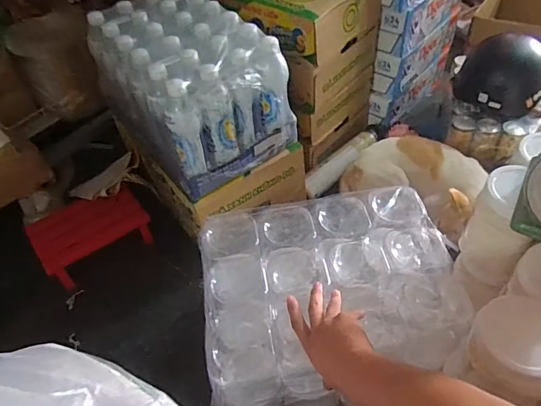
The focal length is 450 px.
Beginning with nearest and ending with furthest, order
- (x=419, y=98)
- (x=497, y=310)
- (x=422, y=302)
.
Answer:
(x=497, y=310) < (x=422, y=302) < (x=419, y=98)

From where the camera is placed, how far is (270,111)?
2.934 ft

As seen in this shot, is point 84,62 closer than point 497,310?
No

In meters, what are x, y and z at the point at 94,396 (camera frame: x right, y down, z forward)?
(-0.088, 0.098, 0.230)

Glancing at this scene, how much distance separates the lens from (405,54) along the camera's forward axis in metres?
1.153

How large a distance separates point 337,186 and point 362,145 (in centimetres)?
13.6

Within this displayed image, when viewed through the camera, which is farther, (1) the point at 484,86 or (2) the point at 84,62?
(2) the point at 84,62

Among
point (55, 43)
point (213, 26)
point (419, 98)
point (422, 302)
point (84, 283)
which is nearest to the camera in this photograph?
point (422, 302)

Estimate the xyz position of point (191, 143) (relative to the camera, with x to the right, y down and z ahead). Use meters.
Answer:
(-0.137, -0.103, 0.795)

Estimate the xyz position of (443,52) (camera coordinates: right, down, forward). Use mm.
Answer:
(536, -464, 1370)

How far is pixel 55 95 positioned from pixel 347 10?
0.799 meters

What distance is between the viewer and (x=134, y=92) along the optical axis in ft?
2.806

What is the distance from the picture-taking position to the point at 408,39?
1.122 m

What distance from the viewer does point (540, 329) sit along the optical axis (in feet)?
1.539

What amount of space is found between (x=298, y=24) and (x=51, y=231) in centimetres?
73.3

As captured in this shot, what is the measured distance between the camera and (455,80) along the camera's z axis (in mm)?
1159

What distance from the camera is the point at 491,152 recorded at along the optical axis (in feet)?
3.487

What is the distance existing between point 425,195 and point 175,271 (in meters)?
0.612

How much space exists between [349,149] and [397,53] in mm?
268

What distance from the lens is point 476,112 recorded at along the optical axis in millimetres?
1092

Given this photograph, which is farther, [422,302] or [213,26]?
[213,26]

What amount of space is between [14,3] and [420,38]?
3.461 ft

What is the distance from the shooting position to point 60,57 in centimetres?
119.7
